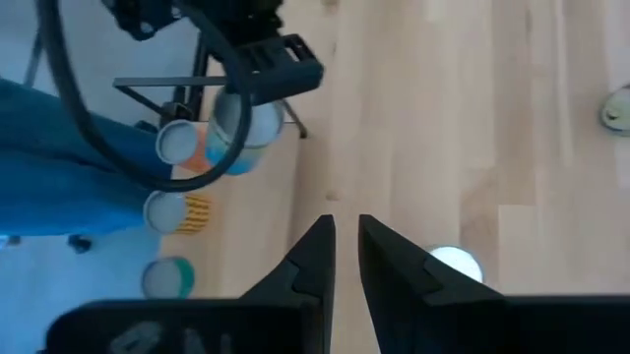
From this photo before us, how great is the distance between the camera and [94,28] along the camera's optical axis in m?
1.729

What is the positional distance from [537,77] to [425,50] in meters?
0.161

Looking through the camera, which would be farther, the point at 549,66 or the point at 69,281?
the point at 69,281

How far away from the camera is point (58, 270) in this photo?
5.016ft

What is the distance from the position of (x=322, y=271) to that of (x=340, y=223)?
406mm

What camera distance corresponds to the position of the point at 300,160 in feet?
1.639

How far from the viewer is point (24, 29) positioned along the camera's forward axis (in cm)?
188.5

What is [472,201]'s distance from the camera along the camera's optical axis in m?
0.433

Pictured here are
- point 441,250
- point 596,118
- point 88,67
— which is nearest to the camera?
point 441,250

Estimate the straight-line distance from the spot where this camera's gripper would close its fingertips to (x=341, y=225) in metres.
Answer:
0.362

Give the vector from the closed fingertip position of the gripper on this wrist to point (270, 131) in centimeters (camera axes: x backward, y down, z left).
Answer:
(-19.4, -6.1, 5.4)

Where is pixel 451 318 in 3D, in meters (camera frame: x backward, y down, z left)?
(-0.047, 0.022, -0.020)

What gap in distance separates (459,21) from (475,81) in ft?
0.341

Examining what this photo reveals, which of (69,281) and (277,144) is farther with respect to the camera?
(69,281)

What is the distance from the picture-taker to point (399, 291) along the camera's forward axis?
67 millimetres

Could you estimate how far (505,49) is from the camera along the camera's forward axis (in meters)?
0.464

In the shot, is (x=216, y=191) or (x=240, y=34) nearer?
(x=240, y=34)

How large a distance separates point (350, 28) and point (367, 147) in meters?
0.209

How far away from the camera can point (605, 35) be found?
43.7cm

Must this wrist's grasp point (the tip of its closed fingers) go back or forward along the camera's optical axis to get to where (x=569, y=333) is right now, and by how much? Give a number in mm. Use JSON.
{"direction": "back", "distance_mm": 75}

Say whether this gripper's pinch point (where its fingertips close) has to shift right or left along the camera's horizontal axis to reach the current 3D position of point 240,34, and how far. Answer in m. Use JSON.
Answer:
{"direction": "left", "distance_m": 0.059}

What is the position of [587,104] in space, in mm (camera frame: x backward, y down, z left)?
(-425, -95, -368)

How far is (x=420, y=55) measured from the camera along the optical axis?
0.491 m

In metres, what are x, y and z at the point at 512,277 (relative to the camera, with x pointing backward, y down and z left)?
(-0.405, 0.132, -0.253)

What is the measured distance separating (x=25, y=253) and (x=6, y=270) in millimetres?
127

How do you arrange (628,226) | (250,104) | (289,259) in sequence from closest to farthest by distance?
(289,259) → (250,104) → (628,226)

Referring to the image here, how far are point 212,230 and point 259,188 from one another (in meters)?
0.093
